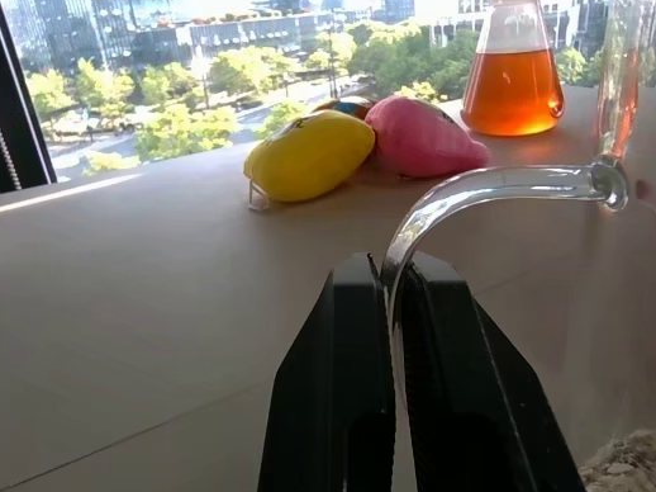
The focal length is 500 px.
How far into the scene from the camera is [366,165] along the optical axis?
0.425 m

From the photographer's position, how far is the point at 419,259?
89 mm

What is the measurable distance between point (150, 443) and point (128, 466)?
11 millimetres

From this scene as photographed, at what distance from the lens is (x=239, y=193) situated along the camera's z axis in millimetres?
412

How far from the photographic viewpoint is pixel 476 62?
48.8 centimetres

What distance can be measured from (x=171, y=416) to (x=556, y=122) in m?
0.468

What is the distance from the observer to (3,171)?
0.607 meters

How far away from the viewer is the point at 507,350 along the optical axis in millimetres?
71

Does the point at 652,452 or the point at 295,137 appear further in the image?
the point at 295,137

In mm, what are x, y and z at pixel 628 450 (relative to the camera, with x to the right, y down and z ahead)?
(86, 59, 141)

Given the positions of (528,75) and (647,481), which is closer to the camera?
(647,481)

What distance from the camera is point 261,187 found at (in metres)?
0.364

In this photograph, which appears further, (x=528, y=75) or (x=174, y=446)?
(x=528, y=75)

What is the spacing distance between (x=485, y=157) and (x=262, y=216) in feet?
0.634

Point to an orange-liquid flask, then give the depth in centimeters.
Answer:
[510, 58], 46.3 centimeters

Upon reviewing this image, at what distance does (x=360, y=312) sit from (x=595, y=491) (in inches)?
3.91

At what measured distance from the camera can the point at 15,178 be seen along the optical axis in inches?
25.09

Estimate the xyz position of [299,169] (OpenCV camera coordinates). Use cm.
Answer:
(-2.1, -5.6, 36.1)
